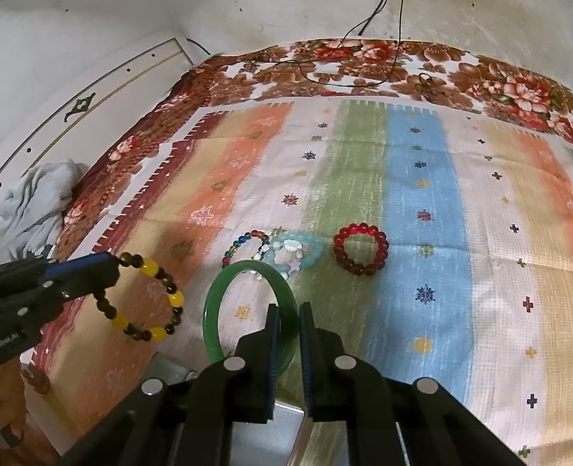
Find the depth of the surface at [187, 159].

The surface at [187, 159] sits about 21.1 in away.

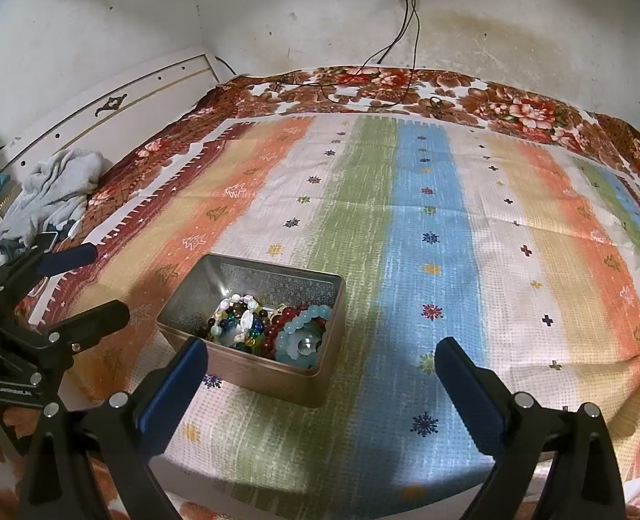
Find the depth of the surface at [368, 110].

The surface at [368, 110] sits about 28.5 in away.

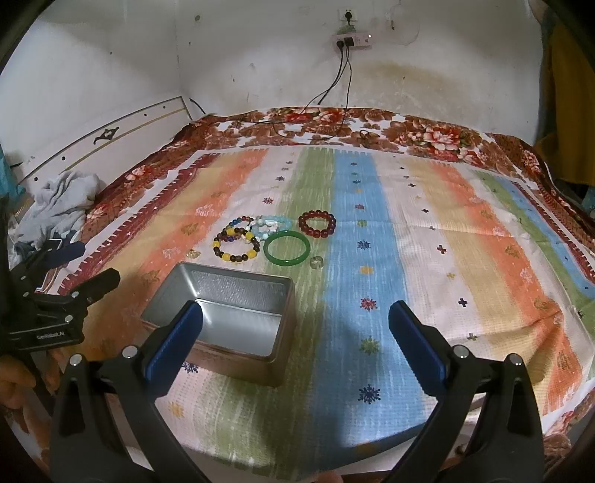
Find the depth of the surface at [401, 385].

The surface at [401, 385] sits about 7.2 in away.

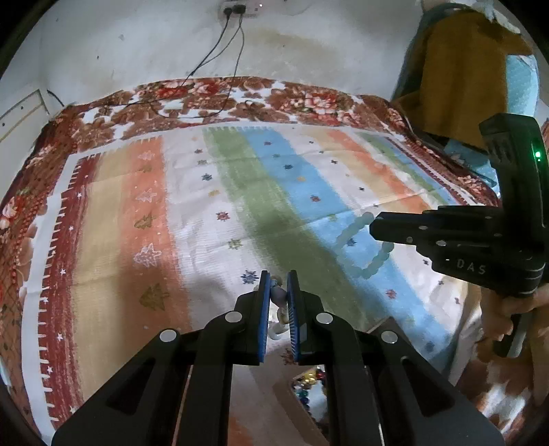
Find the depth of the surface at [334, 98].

The surface at [334, 98] sits about 34.9 in away.

